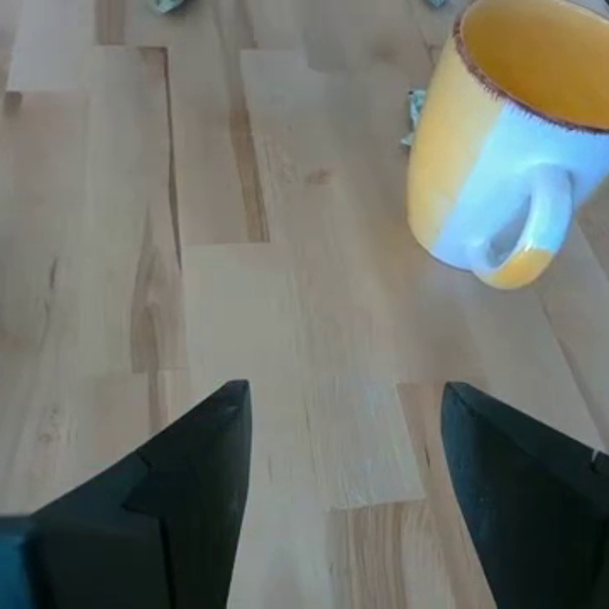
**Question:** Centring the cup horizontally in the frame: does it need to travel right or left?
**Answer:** Left.

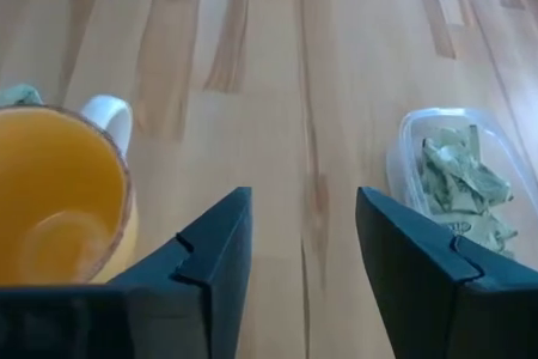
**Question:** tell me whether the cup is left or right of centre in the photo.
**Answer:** Left.

